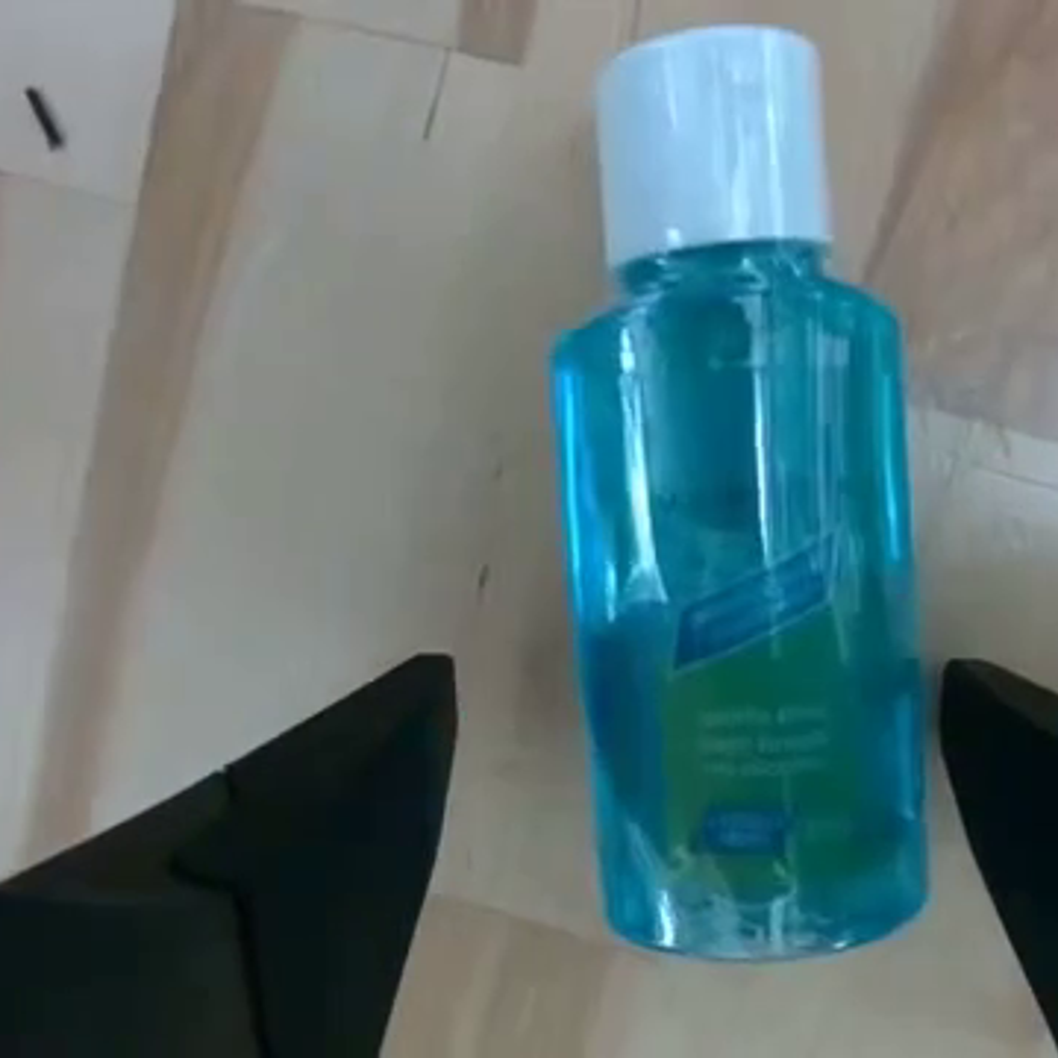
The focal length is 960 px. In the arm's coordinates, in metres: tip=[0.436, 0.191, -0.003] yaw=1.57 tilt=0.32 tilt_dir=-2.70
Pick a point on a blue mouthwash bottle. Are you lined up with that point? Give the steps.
Blue mouthwash bottle: pixel (733, 592)
Where the gripper would land: (701, 695)
Gap right in the picture ≈ 0.004 m
Gap up in the picture ≈ 0.014 m
Picture right, in the arm's axes = (cos(yaw), sin(yaw)) = (cos(1.57), sin(1.57)) = (0.001, 1.000)
Picture up, in the arm's axes = (-sin(yaw), cos(yaw)) = (-1.000, 0.001)
Move = gap right * picture right + gap up * picture up = 0.004 * (0.001, 1.000) + 0.014 * (-1.000, 0.001) = (-0.014, 0.004) m
Target = tip + move = (0.436, 0.191) + (-0.014, 0.004) = (0.422, 0.195) m
Length of the move = sqrt((-0.014)^2 + 0.004^2) = 0.015 m
Lined up (within 0.02 m)? 0.015 < 0.02, so yes
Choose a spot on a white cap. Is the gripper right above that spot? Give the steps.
White cap: pixel (715, 148)
Where the gripper would land: (701, 695)
Gap right in the picture ≈ 0.002 m
Gap up in the picture ≈ 0.054 m
Picture right, in the arm's axes = (cos(yaw), sin(yaw)) = (cos(1.57), sin(1.57)) = (0.001, 1.000)
Picture up, in the arm's axes = (-sin(yaw), cos(yaw)) = (-1.000, 0.001)
Move = gap right * picture right + gap up * picture up = 0.002 * (0.001, 1.000) + 0.054 * (-1.000, 0.001) = (-0.054, 0.002) m
Target = tip + move = (0.436, 0.191) + (-0.054, 0.002) = (0.382, 0.193) m
Length of the move = sqrt((-0.054)^2 + 0.002^2) = 0.054 m
Lined up (within 0.02 m)? 0.054 >= 0.02, so no
